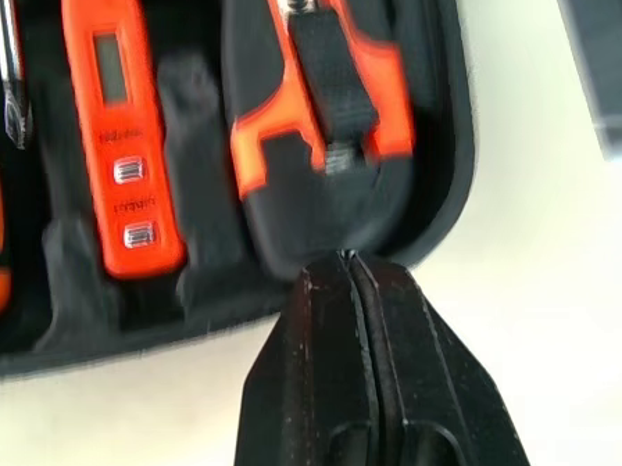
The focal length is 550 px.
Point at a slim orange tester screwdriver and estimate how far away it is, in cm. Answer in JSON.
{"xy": [103, 21], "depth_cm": 12.0}
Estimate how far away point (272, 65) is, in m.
0.112
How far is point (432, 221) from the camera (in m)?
0.115
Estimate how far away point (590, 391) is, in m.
0.144
